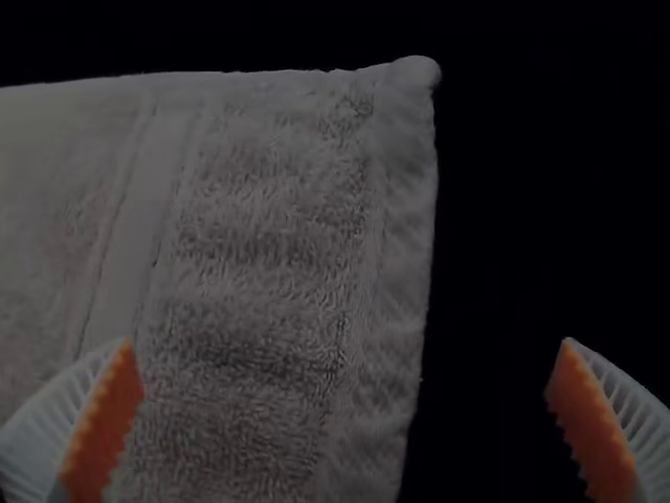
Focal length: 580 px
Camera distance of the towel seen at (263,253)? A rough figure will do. 14 centimeters from the camera.
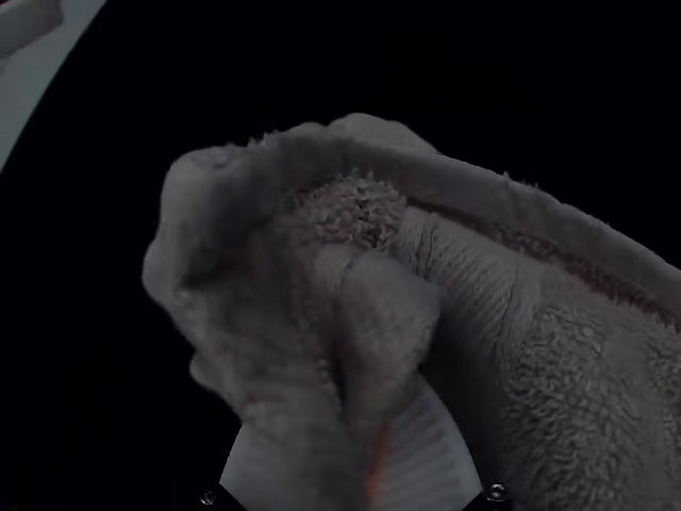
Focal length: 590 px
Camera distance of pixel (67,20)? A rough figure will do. 42 centimeters from the camera.
